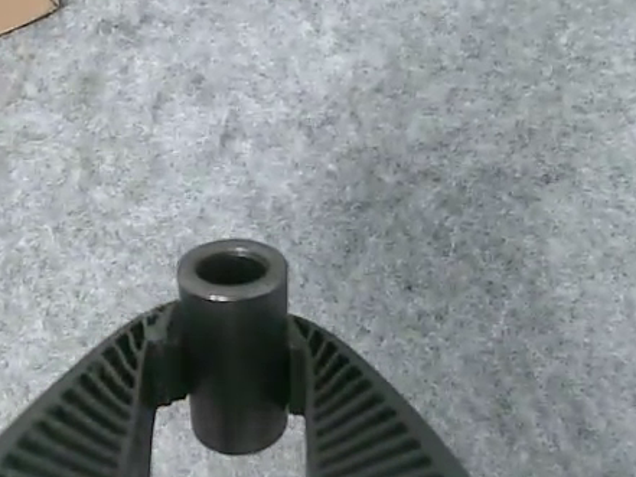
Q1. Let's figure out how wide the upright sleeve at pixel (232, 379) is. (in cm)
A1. 2.0 centimeters

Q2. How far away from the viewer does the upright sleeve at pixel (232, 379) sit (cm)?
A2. 12.0 centimeters

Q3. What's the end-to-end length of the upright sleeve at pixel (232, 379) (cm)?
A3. 4.2 centimeters

